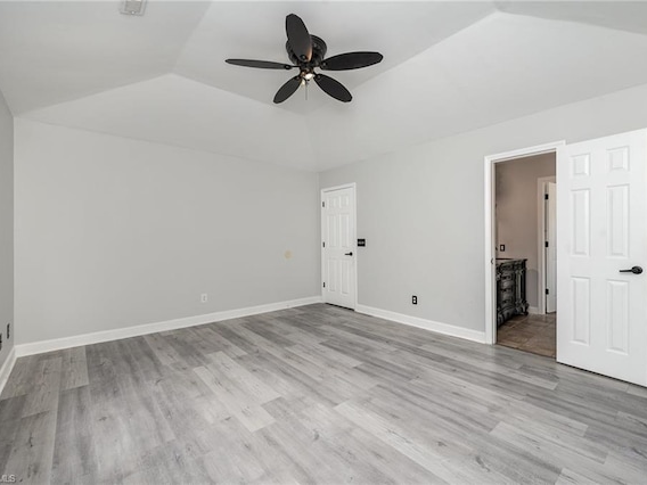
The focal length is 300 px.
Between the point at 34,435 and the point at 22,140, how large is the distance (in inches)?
119

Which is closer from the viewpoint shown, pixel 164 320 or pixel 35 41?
pixel 35 41

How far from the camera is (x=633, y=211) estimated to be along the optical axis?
2.46 meters

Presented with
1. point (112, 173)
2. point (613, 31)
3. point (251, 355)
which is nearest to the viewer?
point (613, 31)

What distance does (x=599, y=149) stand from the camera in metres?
2.62

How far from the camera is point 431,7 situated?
7.30 ft

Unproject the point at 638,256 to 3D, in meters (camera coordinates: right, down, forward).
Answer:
(2.61, 0.12, 2.45)

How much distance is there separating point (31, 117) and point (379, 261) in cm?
451

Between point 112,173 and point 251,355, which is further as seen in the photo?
point 112,173

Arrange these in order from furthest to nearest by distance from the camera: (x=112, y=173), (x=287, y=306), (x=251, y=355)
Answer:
(x=287, y=306) → (x=112, y=173) → (x=251, y=355)

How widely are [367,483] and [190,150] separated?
4.35 metres

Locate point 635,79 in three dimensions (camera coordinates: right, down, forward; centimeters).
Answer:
(256, -134, 243)

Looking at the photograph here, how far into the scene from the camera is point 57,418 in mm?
2145

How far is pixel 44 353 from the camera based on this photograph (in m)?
3.35

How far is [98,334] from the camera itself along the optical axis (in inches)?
145

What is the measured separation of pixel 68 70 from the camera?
2688mm

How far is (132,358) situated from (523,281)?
5.37 meters

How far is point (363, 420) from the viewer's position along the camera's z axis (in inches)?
80.1

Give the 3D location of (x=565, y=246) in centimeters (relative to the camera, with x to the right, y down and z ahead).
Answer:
(233, 4, 287)

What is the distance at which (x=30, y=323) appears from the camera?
11.0 feet

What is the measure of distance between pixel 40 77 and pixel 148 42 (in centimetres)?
110

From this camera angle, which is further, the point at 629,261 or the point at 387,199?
the point at 387,199

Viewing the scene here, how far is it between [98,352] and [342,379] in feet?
8.88
